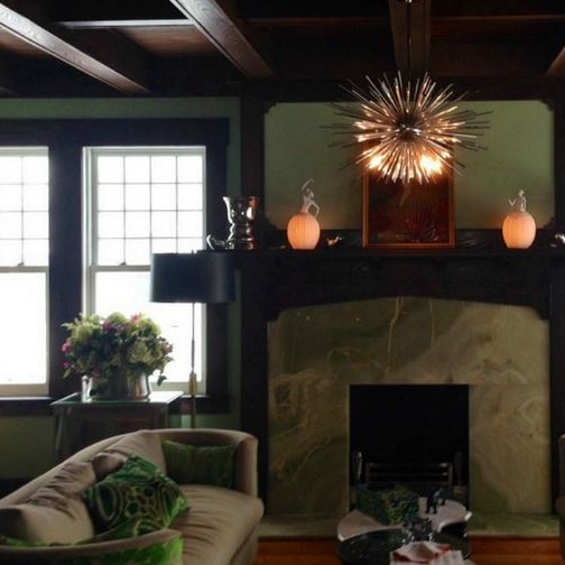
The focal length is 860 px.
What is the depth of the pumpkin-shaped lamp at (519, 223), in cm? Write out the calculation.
Opposite edges: (520, 190), (520, 249)
Actual span ~ 37.5 cm
Span in pixels = 249 - 190 = 59 px
Distance from the camera = focal length * actual span / span in pixels = 860 * 37.5 / 59 = 546.6 cm
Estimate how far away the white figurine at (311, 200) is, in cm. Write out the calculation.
Opposite edges: (311, 179), (310, 214)
Actual span ~ 22.8 cm
Span in pixels = sqrt((311 - 310)**2 + (214 - 179)**2) = 35 px
Distance from the camera = focal length * actual span / span in pixels = 860 * 22.8 / 35 = 560.2 cm
